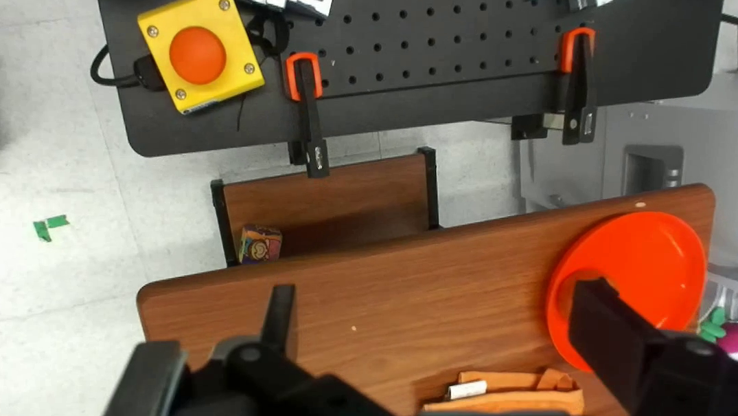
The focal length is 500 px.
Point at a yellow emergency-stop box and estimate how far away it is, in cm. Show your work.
Position in the image: (194, 33)
Edge pixels: (157, 66), (246, 33)
Span in pixels = √((246 − 157)² + (66 − 33)²) = 95 px
True span ≈ 7.2 cm
Distance = focal length × true span / span in pixels = 500 × 7.2 / 95 = 37.9 cm
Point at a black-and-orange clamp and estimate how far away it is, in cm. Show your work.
Position in the image: (307, 150)
Edge pixels: (300, 53), (310, 177)
Span in pixels = √((310 − 300)² + (177 − 53)²) = 124 px
True span ≈ 10.7 cm
Distance = focal length × true span / span in pixels = 500 × 10.7 / 124 = 43.1 cm
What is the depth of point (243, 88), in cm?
40.3
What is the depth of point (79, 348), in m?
1.224
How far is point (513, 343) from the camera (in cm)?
54.5
